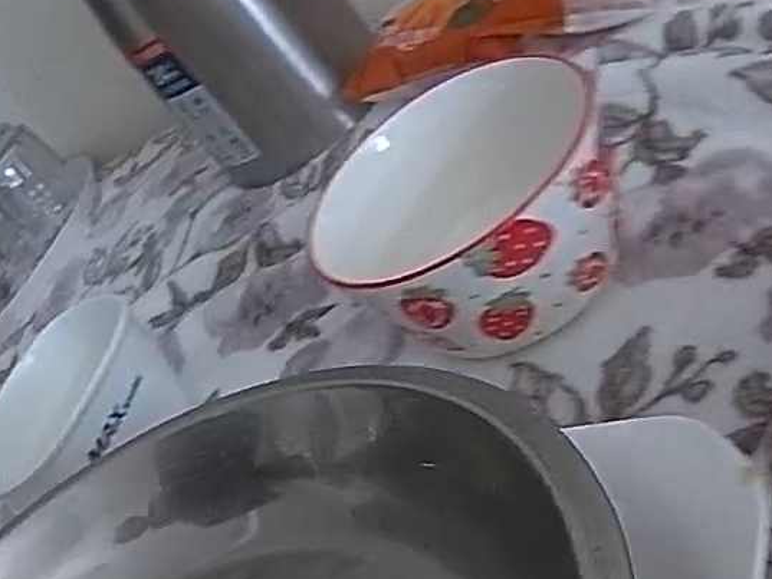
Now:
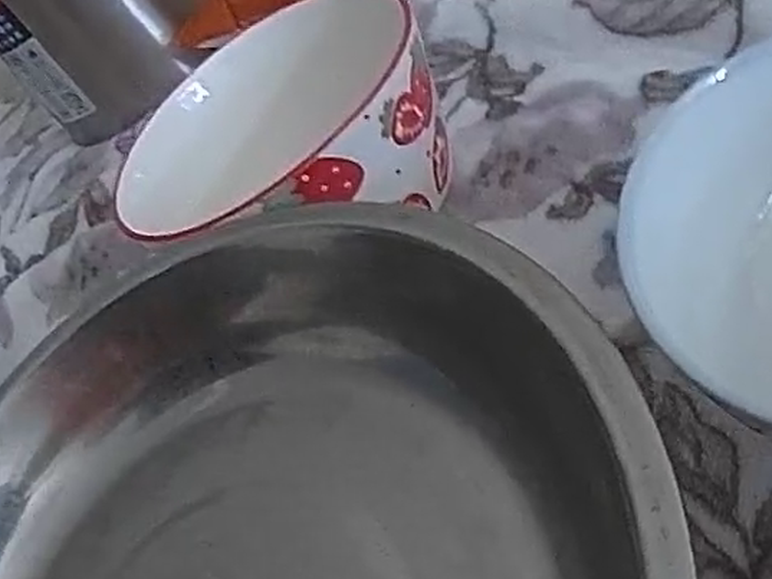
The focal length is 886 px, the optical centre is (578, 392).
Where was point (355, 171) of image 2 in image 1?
[547, 232]
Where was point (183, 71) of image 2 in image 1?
[345, 123]
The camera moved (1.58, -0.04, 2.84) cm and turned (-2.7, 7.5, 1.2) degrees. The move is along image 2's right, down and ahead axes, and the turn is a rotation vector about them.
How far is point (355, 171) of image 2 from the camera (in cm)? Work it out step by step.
Match in image 1: (547, 232)
Lens distortion: too large to triangulate
Depth ≈ 23.2 cm
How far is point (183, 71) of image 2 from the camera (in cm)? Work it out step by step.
Match in image 1: (345, 123)
Lens distortion: too large to triangulate
Depth ≈ 42.9 cm
